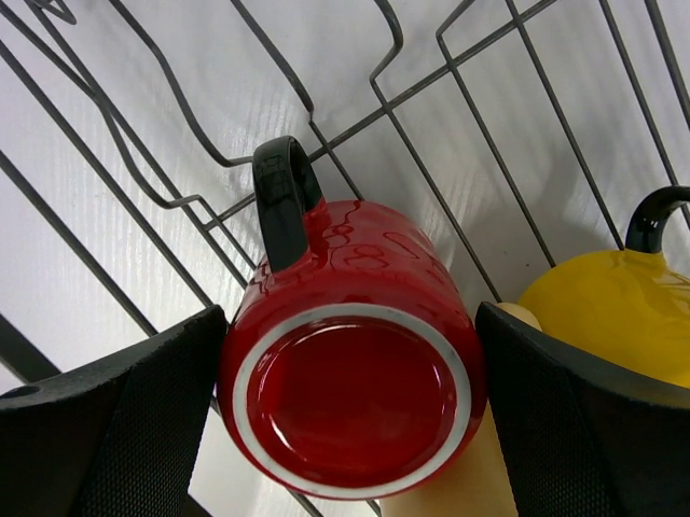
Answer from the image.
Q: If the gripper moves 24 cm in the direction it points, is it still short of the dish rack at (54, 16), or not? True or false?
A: false
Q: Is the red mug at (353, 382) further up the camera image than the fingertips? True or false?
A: false
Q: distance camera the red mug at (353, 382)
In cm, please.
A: 12.0 cm
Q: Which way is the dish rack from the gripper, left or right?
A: left
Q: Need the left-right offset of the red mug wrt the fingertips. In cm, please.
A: right 0.2 cm
